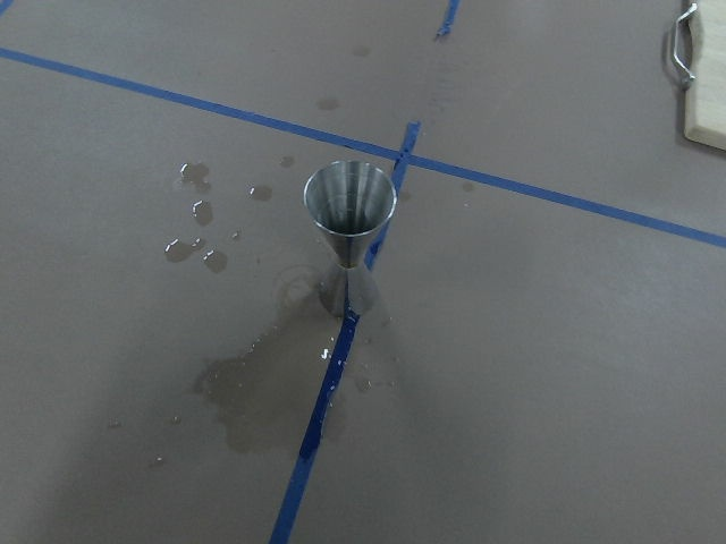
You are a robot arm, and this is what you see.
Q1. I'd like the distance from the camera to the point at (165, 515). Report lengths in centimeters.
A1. 30.5

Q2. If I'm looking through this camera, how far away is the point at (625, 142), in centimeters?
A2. 45.7

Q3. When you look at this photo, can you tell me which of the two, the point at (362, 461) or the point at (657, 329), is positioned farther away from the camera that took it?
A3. point at (657, 329)

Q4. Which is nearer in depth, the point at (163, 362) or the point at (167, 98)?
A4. point at (163, 362)

